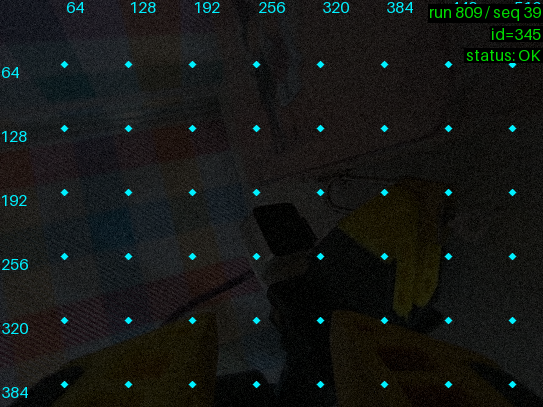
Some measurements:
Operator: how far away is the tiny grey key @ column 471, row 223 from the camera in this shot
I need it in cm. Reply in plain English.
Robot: Roughly 17 cm.
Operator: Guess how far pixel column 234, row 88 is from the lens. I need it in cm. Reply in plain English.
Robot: 28 cm, roughly.
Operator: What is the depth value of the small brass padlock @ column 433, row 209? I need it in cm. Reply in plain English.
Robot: 16 cm or so.
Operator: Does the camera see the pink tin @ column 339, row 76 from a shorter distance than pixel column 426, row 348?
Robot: Nope.
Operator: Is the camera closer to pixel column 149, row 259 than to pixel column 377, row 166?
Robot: Nope.
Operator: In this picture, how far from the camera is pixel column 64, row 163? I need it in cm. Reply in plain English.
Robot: Looks like 74 cm.
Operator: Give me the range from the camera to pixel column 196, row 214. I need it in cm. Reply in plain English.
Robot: Looks like 79 cm.
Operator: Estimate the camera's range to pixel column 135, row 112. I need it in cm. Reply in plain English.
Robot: Looks like 77 cm.
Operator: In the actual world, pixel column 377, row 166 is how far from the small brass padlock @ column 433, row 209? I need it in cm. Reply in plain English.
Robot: Looks like 11 cm.
